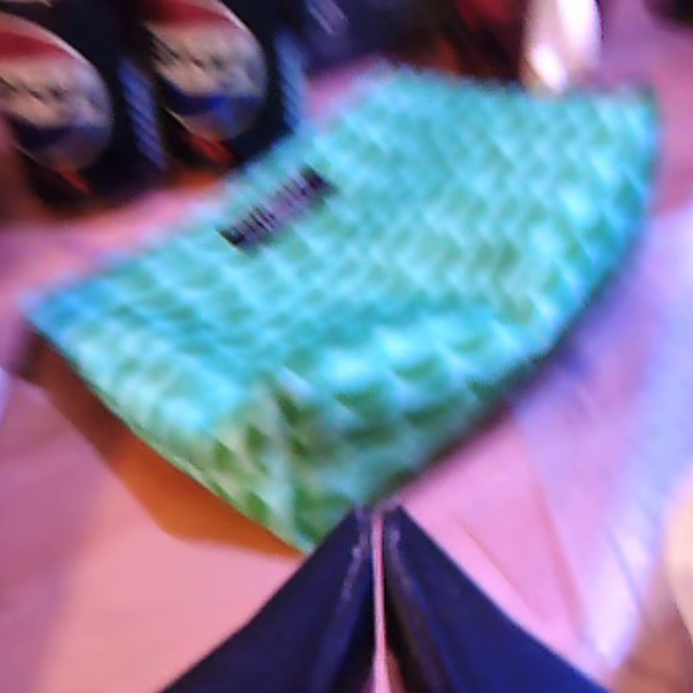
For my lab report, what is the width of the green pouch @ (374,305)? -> approximately 8.6 in
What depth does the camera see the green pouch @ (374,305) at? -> approximately 12.9 in
